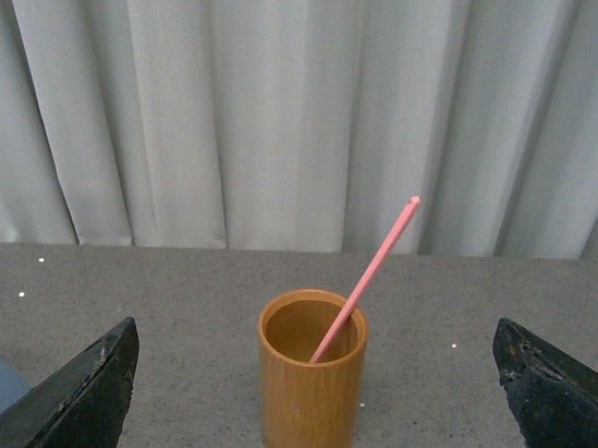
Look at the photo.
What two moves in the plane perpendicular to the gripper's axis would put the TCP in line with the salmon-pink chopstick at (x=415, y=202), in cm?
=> 9.0 to the right, then 6.1 down
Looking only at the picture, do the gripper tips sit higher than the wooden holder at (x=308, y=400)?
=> yes
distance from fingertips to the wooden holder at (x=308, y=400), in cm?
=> 22.1
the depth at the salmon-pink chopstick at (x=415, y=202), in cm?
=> 29.7
